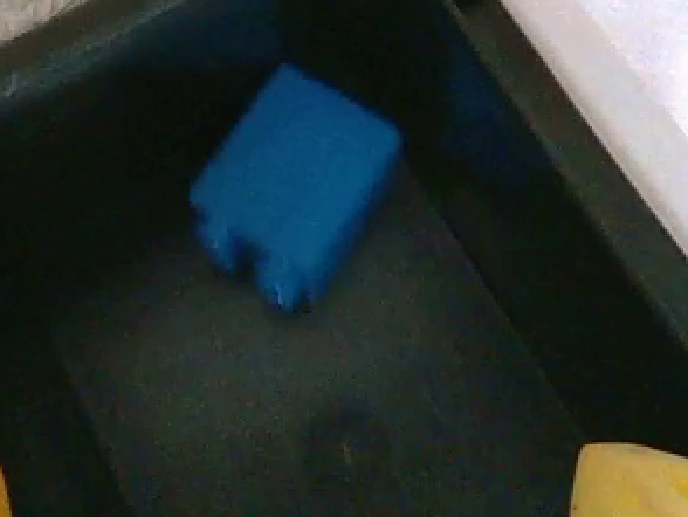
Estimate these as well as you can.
> Tell me if the surface at (345, 408) is farther away than the black tray @ (113, 12). (yes/no)
Yes
> Tell me if the surface at (586, 125) is farther away than the surface at (389, 363). (yes/no)
No
> Tell me if the blue brick @ (296, 183) is farther away than the surface at (429, 17). (yes/no)
Yes
> Give me the depth of the surface at (331, 101).
200 millimeters
> Give the depth of the surface at (237, 230) relative to the camera.
194 millimeters
